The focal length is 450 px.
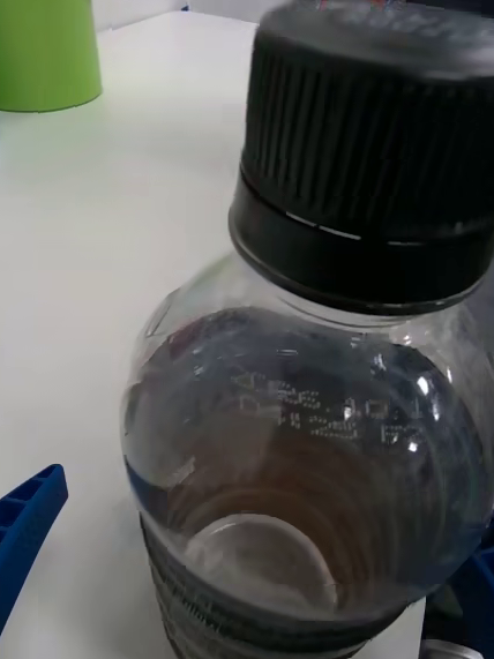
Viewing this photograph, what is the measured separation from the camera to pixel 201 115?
1.677 ft

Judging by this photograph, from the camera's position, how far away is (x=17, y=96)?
47.9 cm

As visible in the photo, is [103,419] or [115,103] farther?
[115,103]

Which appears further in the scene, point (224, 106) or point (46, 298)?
point (224, 106)

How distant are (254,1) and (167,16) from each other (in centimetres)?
46.7

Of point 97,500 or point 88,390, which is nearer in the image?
point 97,500

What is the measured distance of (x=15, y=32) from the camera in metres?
0.44

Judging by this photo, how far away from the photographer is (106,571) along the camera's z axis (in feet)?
0.56

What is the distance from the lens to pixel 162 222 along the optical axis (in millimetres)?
349

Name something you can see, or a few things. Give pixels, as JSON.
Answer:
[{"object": "bottle", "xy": [311, 437]}]

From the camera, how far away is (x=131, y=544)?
17.7 cm

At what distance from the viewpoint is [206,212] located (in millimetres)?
361

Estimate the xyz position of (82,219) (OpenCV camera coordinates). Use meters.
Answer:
(-0.126, -0.084, 0.348)

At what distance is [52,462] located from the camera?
0.20m

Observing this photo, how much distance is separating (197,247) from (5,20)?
322mm

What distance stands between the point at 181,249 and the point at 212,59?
0.48 meters

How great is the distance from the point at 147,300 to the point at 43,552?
6.05 inches

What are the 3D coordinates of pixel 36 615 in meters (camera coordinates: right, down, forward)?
(-0.076, 0.103, 0.157)
